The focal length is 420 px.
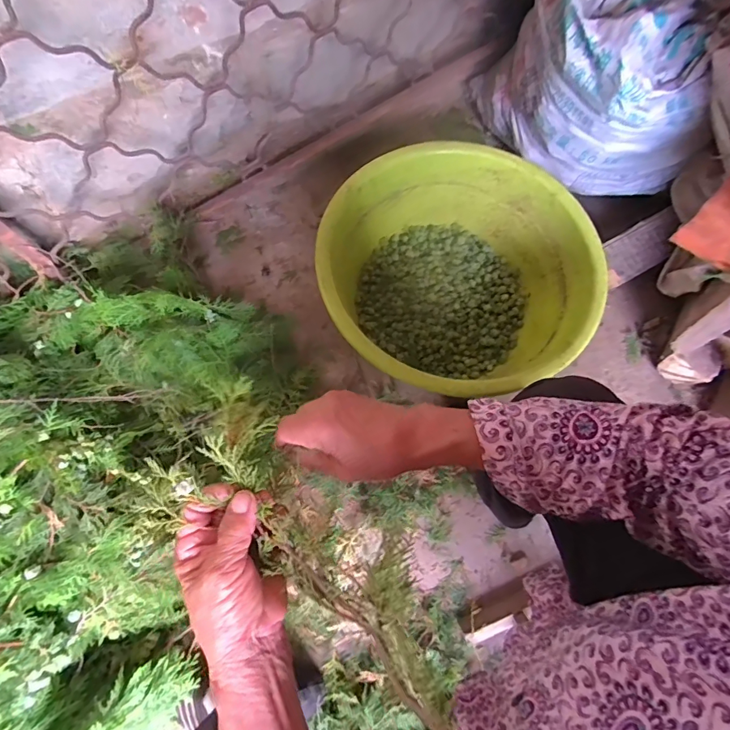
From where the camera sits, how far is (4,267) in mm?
704

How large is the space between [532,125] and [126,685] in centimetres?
110.4

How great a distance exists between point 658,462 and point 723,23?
71.3 centimetres

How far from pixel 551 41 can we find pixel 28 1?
74.9cm

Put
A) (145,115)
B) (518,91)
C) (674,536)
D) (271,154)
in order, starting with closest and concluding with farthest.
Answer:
(674,536) → (145,115) → (518,91) → (271,154)

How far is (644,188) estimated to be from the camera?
2.719 feet

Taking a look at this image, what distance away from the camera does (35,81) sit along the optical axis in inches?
24.59

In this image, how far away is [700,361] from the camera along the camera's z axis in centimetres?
75.8

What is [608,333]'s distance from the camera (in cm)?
82.2

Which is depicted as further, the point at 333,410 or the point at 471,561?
the point at 471,561

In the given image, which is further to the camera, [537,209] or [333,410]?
[537,209]

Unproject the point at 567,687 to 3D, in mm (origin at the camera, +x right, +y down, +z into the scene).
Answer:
(143, 227, 295)

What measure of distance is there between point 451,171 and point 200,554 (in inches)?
28.80

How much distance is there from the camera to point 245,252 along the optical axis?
0.86 meters

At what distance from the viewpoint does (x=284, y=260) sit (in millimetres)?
859

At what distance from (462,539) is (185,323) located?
0.59 metres

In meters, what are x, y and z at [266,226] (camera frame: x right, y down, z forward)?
(-0.208, -0.292, 0.882)

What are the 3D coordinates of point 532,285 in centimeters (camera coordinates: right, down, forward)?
(32.4, -15.3, 80.9)

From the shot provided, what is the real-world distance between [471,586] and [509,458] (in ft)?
1.62

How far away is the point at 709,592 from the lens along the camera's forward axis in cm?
24.8

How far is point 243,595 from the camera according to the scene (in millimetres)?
274

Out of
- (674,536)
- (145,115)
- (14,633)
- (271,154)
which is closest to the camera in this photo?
(674,536)

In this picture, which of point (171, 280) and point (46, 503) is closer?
point (46, 503)
